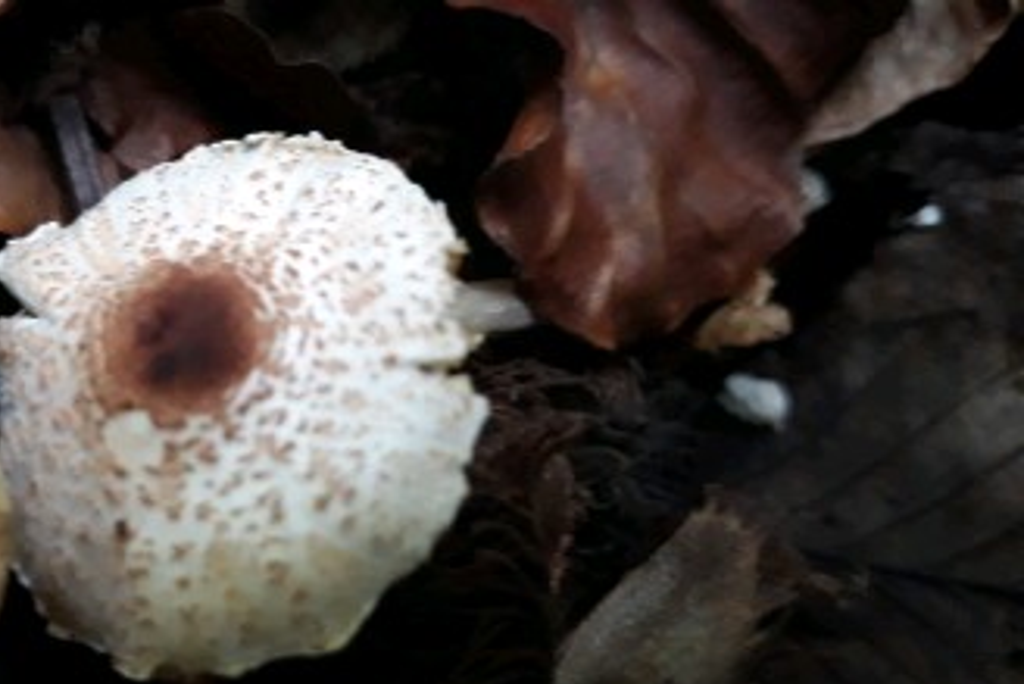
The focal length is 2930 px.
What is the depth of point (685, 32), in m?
0.226
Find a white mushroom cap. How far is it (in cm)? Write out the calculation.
Location: (232, 404)
Endpoints: (126, 673), (338, 148)
Span in the image = sqrt((338 - 126)^2 + (673 - 148)^2) = 566 px
Physical span: about 4.1 cm
Distance from the camera = focal length * physical span / span in the image = 2930 * 4.1 / 566 = 21.2 cm
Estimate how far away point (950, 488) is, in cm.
22.4
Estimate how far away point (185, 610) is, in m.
0.209
